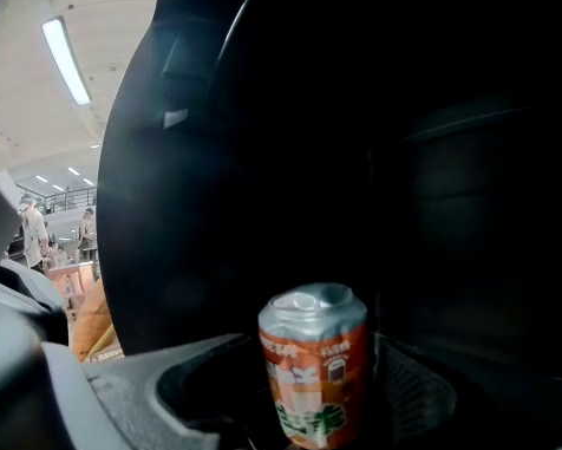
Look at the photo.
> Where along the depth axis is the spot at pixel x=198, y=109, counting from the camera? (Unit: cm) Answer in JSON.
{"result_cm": 15.3}
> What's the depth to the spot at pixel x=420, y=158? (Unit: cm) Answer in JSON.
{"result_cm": 17.5}
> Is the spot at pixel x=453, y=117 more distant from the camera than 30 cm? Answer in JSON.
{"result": false}
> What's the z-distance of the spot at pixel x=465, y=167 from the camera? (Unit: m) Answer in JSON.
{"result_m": 0.132}
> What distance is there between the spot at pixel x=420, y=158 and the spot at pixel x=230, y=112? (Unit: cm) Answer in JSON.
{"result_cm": 22.1}
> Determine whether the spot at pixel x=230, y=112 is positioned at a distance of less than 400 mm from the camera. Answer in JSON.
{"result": true}
